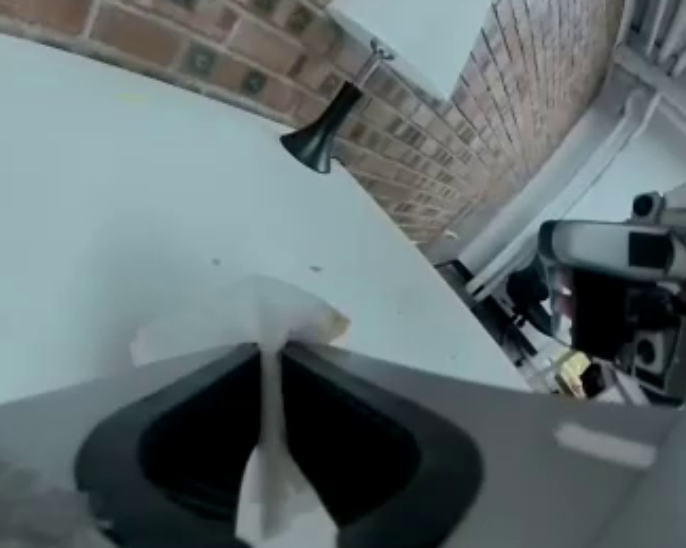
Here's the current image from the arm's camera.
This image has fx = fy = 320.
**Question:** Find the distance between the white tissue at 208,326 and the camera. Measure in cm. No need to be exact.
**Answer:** Approximately 12 cm.

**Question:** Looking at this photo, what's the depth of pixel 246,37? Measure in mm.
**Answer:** Approximately 349 mm.

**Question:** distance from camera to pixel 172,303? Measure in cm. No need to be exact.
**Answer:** Approximately 17 cm.

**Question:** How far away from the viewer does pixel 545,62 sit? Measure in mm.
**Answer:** Approximately 1086 mm.

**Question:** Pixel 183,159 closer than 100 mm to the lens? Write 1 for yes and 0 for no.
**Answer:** 0

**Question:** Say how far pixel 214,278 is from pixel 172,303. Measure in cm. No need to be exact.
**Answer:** Approximately 4 cm.

